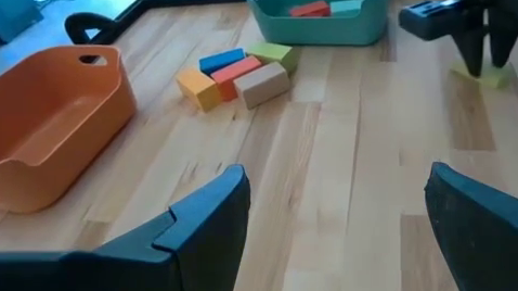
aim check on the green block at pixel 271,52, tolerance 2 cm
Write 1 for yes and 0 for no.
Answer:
0
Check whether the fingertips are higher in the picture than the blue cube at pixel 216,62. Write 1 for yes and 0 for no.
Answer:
0.
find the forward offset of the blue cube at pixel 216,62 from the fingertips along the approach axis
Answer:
36.9 cm.
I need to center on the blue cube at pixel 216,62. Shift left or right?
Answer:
Left.
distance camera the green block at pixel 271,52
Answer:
46.6 cm.
